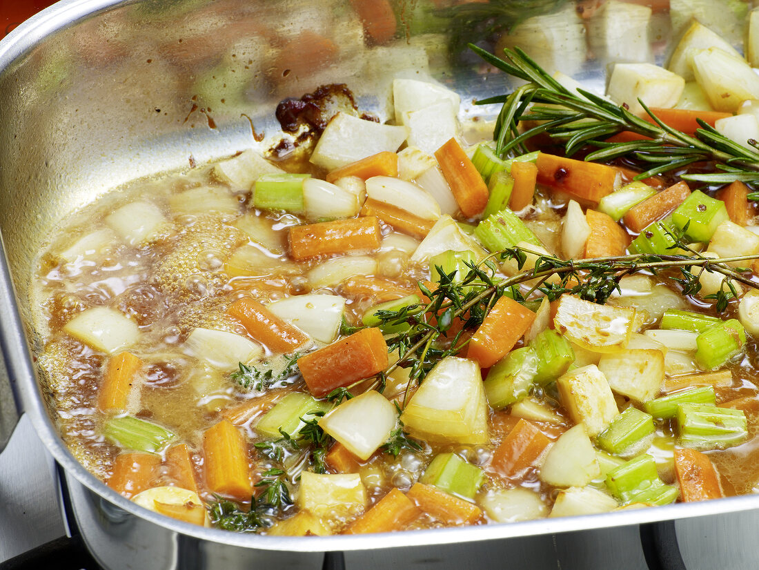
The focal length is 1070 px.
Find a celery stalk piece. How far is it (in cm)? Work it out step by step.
Location: (290, 415)
Edges: (256, 430), (327, 401)
Size in the image = √((327 - 256)² + (430 - 401)²) = 77 px
Real size ≈ 2.2 cm
Distance from the camera = focal length × real size / size in the image = 1070 × 2.2 / 77 = 30.6 cm
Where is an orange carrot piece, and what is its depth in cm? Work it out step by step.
Location: (334, 237)
Edges: (290, 243), (379, 230)
Size in the image = √((379 - 290)² + (243 - 230)²) = 90 px
Real size ≈ 3.0 cm
Distance from the camera = focal length × real size / size in the image = 1070 × 3.0 / 90 = 35.7 cm
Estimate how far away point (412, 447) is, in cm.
30.0
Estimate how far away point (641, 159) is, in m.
0.393
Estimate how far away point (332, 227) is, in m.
0.365
